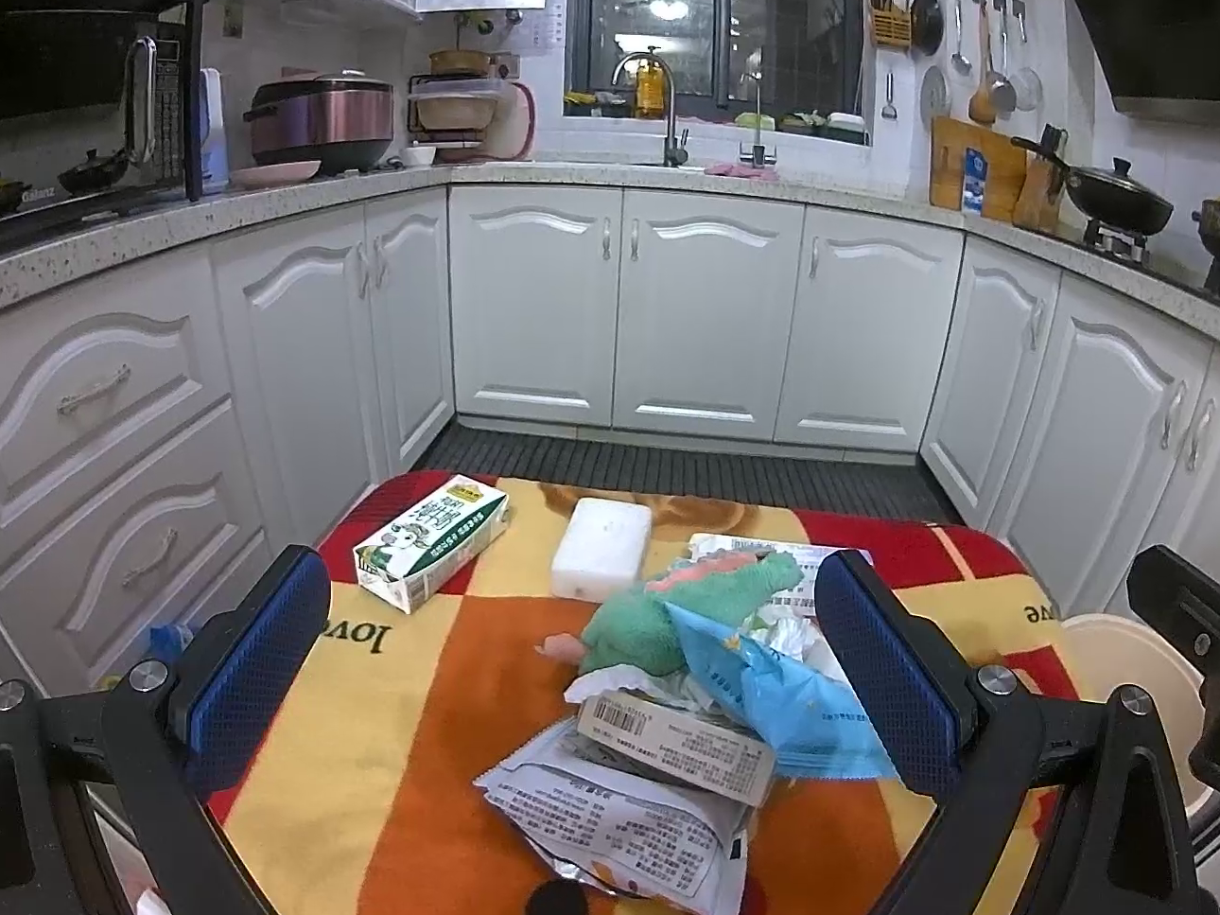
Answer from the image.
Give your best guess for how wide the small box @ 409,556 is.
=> 5.4 centimeters
